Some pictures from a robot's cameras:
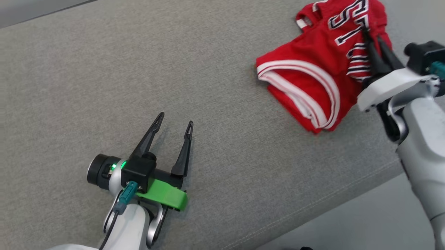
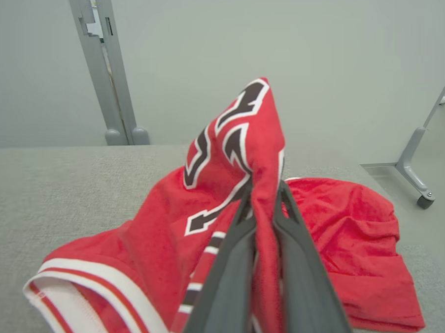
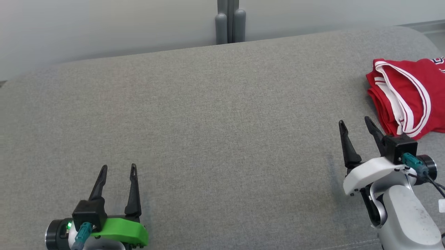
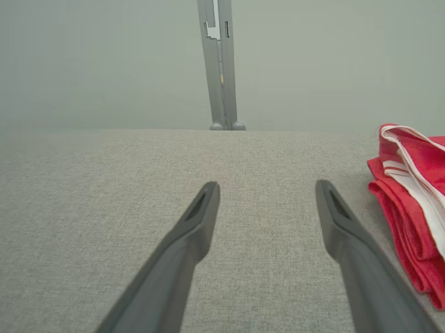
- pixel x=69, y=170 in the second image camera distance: 33 centimeters
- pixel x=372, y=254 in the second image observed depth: 20 centimeters
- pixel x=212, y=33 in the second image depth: 58 centimeters
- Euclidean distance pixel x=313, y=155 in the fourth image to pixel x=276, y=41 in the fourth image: 40 centimeters
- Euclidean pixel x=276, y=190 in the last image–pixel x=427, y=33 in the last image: 62 centimeters
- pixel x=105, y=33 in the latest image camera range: 64 centimeters
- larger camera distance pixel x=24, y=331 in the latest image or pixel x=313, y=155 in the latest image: Pixel x=313, y=155 in the latest image
